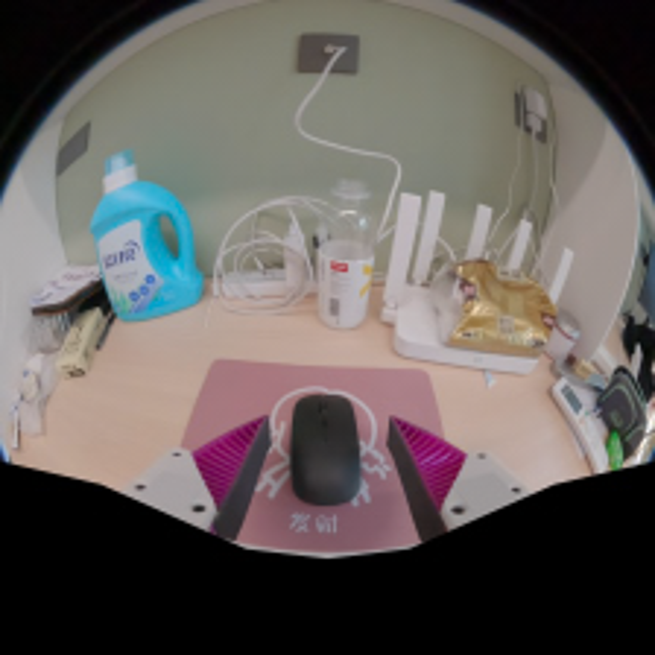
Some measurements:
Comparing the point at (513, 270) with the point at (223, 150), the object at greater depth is the point at (223, 150).
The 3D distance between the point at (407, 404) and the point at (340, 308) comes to 0.139 m.
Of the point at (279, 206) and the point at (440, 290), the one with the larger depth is the point at (279, 206).
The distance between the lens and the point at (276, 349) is 0.311 m.
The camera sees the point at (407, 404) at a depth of 0.254 m.
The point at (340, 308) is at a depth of 0.313 m.
